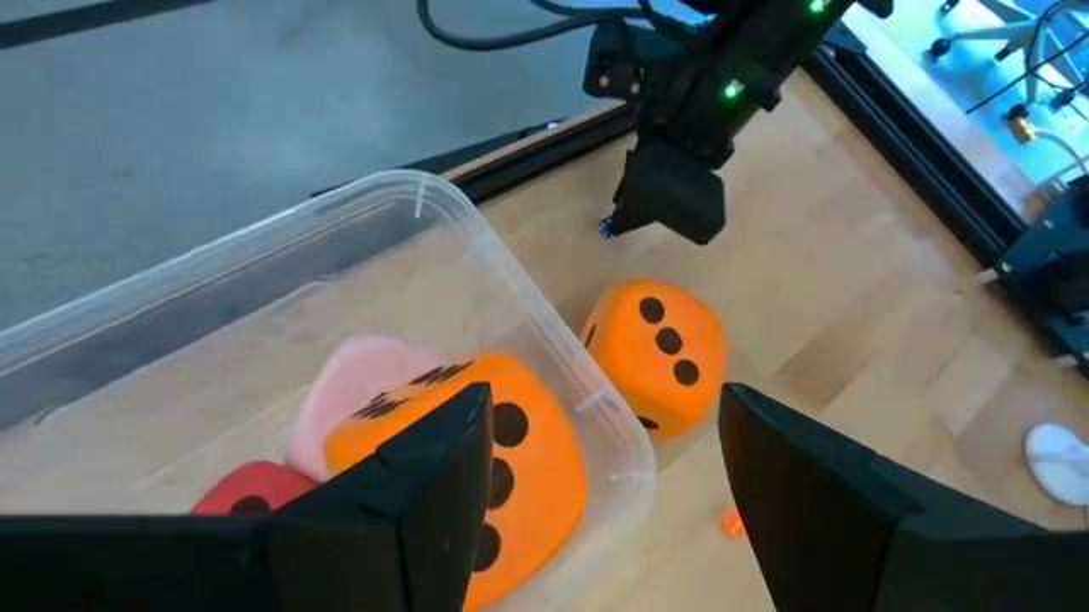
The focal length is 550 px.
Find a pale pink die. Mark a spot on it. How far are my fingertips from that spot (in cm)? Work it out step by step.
Where the fingertips would meet: pixel (600, 408), depth ≈ 11.0 cm
Pale pink die: pixel (361, 385), depth ≈ 27.1 cm
Ahead = object depth − fingertip depth = 27.1 − 11.0 = 16.1 cm
Right of the fingertips ≈ -10.2 cm
Down from the fingertips ≈ 1.7 cm
Distance = √(ahead² + right² + down²) = √(16.1² + (-10.2)² + 1.7²) = 19.1 cm
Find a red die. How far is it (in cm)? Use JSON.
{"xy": [252, 495], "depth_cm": 24.5}
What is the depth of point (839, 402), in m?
0.452
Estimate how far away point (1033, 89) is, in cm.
228.3
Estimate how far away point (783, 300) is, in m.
0.476
